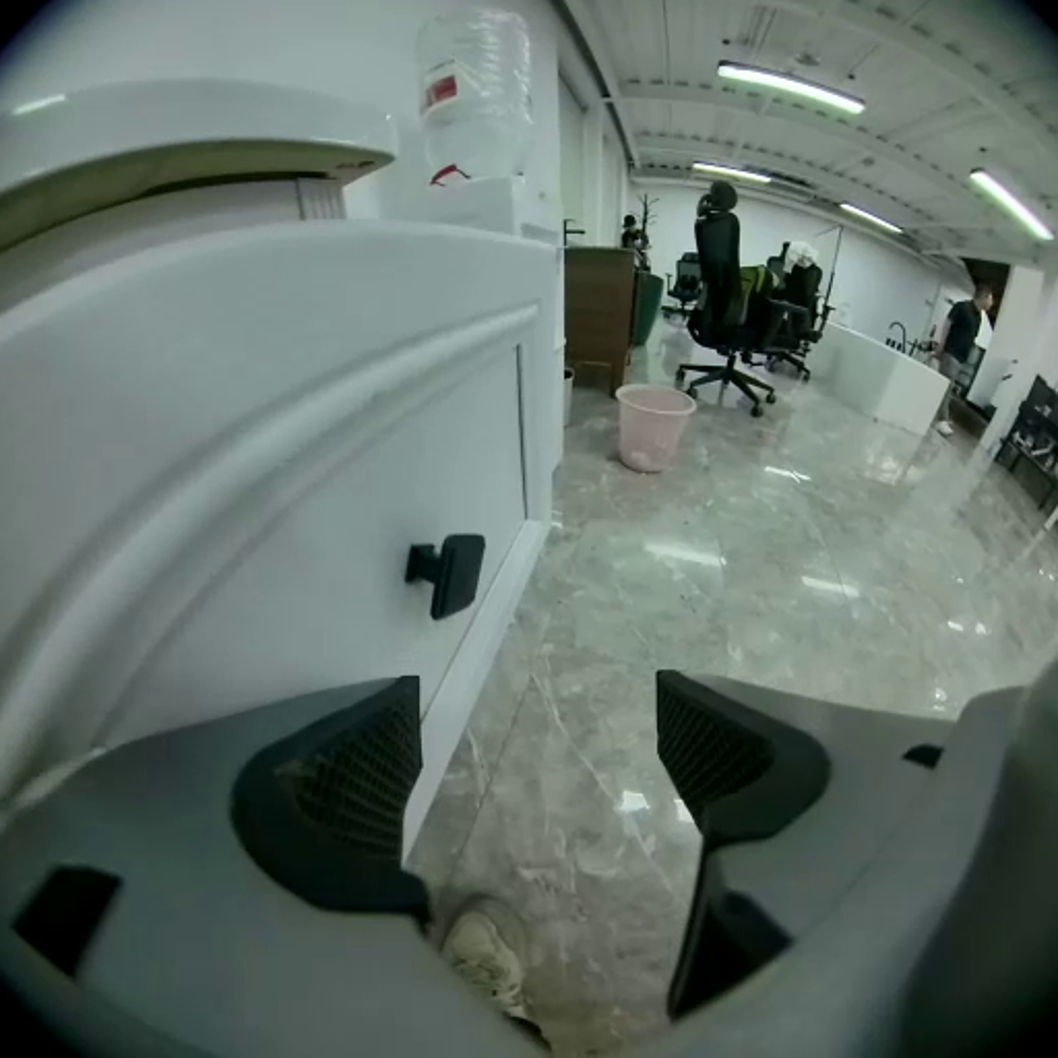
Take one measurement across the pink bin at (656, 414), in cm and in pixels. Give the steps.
Real size ~ 21.6 cm
Edges: (620, 428), (685, 428)
Size in the image = 685 - 620 = 65 px
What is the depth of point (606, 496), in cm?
100.8
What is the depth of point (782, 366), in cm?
252.6
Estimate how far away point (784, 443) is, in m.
1.31
